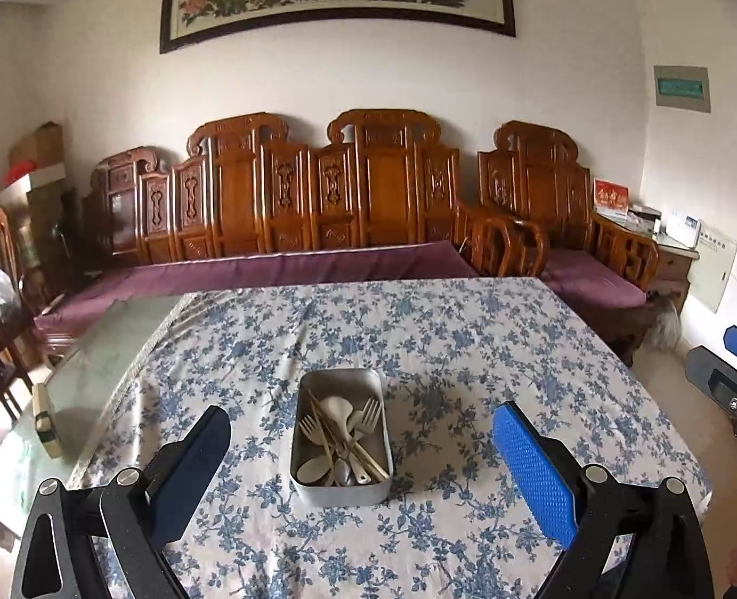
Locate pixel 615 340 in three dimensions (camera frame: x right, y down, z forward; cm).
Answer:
(106.3, 16.0, 111.0)

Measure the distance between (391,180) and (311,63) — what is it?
711 mm

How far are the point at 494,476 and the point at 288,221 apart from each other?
1.358 meters

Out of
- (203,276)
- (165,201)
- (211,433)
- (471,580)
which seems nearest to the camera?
(211,433)

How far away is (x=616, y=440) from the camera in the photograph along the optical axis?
15.29 inches

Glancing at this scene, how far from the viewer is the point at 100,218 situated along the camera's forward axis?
1.375 meters

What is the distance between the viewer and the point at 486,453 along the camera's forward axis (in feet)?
1.347

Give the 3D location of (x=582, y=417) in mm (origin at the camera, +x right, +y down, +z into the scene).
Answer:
(369, 196, 447)

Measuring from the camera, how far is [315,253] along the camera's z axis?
1.426m

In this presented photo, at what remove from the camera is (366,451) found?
16.15 inches

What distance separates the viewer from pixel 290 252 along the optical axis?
1453mm

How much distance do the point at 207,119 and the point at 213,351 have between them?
1309mm

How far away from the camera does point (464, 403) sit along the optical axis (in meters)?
0.503

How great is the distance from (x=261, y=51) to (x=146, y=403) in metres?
1.561

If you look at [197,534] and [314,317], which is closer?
[197,534]

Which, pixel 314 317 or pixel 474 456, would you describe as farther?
pixel 314 317

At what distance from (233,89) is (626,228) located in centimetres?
206.6

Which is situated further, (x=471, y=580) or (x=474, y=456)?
(x=474, y=456)

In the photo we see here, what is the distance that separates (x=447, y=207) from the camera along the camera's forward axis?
1481 millimetres

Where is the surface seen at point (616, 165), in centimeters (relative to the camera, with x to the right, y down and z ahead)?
(149.6, -82.8, 143.3)

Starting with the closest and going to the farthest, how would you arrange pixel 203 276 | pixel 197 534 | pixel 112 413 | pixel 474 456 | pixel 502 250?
pixel 197 534 < pixel 474 456 < pixel 112 413 < pixel 502 250 < pixel 203 276

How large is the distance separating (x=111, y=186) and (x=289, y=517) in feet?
6.255

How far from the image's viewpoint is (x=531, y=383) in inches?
20.98
